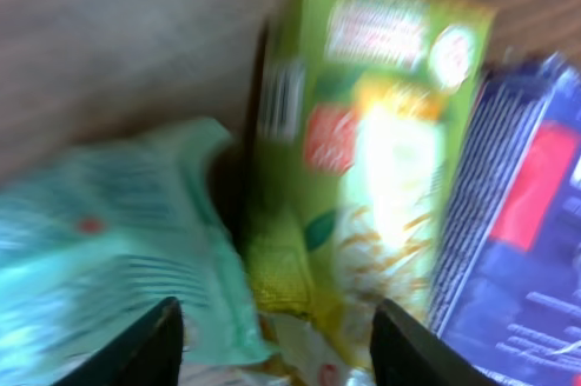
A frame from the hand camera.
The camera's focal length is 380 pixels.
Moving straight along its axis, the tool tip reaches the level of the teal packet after 2.4 cm.
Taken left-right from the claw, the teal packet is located 5.3 cm to the left.
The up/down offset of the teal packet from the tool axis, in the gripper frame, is 0.8 cm up.
